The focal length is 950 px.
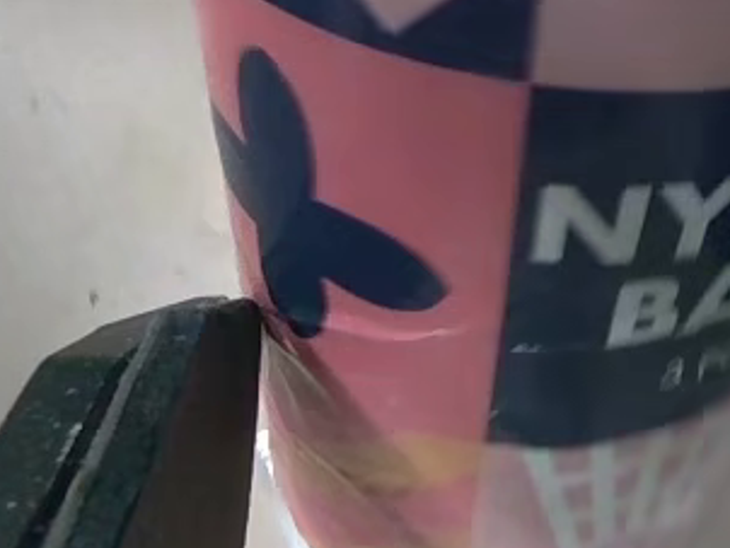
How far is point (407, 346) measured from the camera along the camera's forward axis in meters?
0.078

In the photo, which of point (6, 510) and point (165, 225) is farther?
point (165, 225)

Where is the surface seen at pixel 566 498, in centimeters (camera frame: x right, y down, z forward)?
(1.9, 2.1, 9.0)

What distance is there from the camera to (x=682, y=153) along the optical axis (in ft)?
0.201

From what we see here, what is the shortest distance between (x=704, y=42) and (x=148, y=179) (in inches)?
4.90

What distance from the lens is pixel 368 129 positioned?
0.215 ft

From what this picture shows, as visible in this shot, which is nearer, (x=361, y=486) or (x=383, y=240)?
(x=383, y=240)

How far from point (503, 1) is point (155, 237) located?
111mm

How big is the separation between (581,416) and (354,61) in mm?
36

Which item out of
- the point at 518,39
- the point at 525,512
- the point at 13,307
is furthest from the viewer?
the point at 13,307

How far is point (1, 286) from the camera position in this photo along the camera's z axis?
153 mm

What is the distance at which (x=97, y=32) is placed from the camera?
19.3 cm

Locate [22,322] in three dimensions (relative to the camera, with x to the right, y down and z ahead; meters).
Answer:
(-0.050, 0.007, 0.148)

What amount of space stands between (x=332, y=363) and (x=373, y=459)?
0.012m

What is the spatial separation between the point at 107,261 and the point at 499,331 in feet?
0.316

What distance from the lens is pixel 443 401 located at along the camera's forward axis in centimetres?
8.1

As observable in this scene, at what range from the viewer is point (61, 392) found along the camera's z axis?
2.83 inches

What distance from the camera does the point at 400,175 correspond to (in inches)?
2.63

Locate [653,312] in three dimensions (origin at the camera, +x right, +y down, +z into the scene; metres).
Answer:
(0.022, 0.003, 0.071)

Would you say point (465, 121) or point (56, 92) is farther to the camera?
point (56, 92)

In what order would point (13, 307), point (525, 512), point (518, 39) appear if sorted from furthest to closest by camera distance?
point (13, 307)
point (525, 512)
point (518, 39)

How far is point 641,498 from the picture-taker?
0.307 feet
